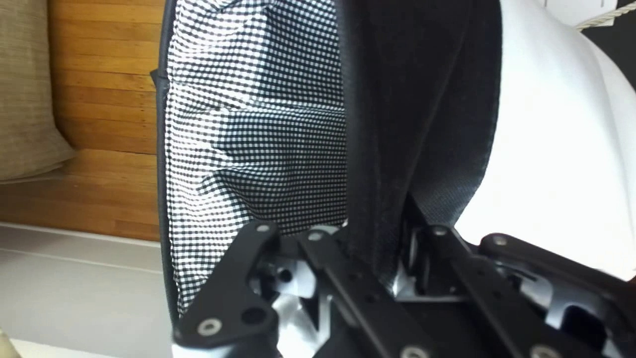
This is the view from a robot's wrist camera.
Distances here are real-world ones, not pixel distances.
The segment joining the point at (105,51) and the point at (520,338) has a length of 1437 mm.
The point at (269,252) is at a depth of 118 mm.
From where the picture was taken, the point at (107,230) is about 1345 mm away.
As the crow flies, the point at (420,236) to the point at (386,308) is 52 mm.
